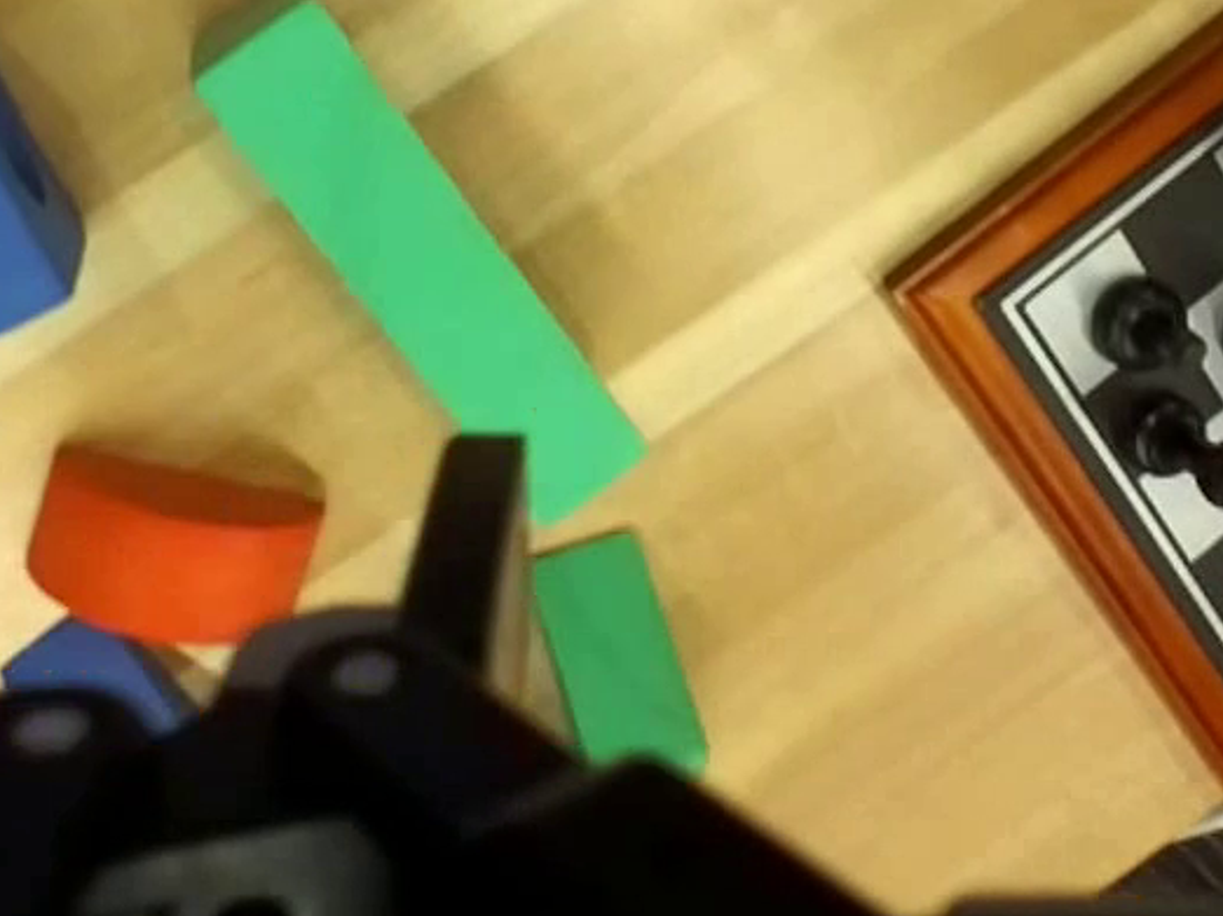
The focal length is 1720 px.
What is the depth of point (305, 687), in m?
0.111
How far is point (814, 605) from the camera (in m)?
0.578
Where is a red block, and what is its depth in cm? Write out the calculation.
Position in the image: (172, 551)
Edges: (36, 527), (302, 584)
Size in pixels = sqrt((302 - 36)^2 + (584 - 527)^2) = 272 px
Real size: about 7.5 cm
Distance from the camera = focal length * real size / size in pixels = 1720 * 7.5 / 272 = 47.4 cm
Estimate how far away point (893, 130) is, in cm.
54.1
